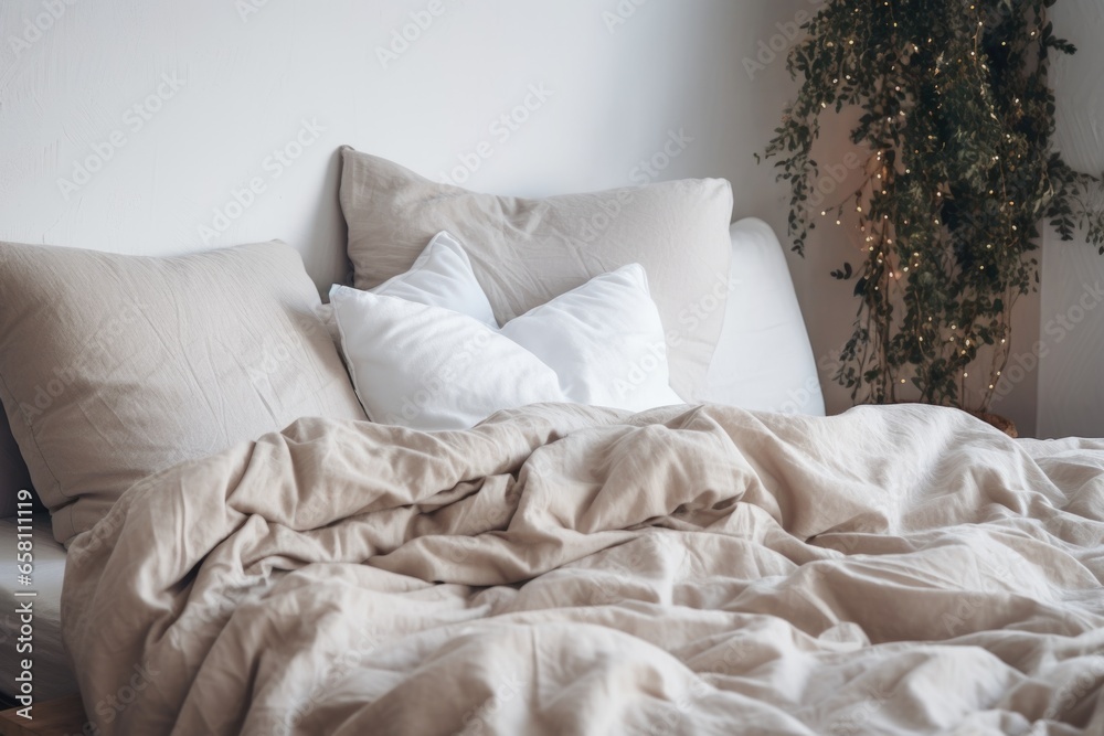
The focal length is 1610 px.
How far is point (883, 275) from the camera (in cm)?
315.1
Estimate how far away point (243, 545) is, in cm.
169.4
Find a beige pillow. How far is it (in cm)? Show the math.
Location: (556, 245)
Edges: (341, 205), (725, 278)
Apparent size = sqrt((725 - 341)^2 + (278 - 205)^2) = 391 px
True size: about 62.0 cm
Distance from the camera = focal length * true size / apparent size = 1610 * 62.0 / 391 = 255.3 cm
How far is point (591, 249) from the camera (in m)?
2.54
